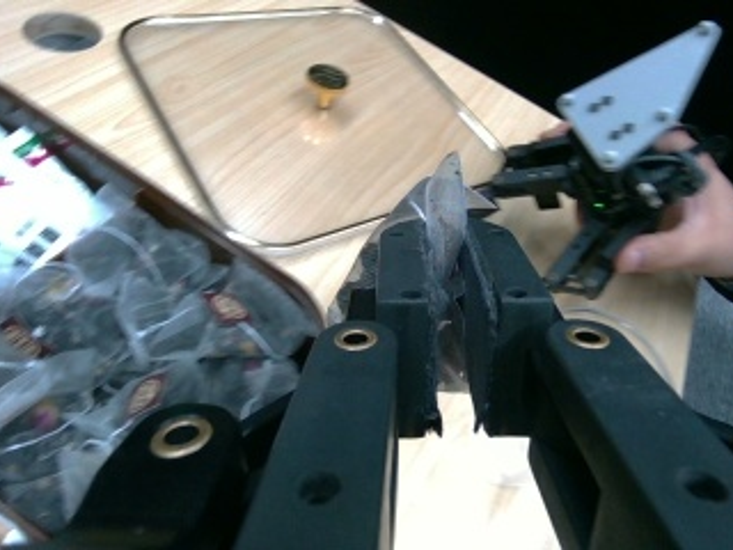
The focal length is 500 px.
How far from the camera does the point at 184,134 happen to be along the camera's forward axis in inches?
13.98

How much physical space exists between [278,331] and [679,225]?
23.1 cm

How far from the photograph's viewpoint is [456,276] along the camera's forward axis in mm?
105

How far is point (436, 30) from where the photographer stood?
1.808 ft

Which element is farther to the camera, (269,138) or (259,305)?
(269,138)

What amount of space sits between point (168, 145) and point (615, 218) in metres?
0.291

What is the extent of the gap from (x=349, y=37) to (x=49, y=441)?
1.354ft

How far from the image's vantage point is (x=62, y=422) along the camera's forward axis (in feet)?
0.625

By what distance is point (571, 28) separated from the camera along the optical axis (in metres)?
0.529

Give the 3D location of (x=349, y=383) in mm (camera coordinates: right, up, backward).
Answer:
(-2, -15, -69)

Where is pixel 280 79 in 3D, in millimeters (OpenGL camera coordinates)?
(-69, 160, -413)

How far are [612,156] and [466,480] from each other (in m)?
0.186

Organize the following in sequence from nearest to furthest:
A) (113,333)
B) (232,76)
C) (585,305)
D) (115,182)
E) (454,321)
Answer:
(454,321) < (113,333) < (115,182) < (585,305) < (232,76)

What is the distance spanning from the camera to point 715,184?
0.271m

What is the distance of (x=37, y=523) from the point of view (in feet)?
0.562

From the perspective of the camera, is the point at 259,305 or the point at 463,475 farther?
the point at 463,475

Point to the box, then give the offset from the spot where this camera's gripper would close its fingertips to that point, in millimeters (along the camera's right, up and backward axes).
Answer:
(266,280), offset (-64, -1, -119)

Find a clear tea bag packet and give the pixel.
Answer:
[443,225]

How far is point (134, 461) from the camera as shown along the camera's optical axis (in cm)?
5.9
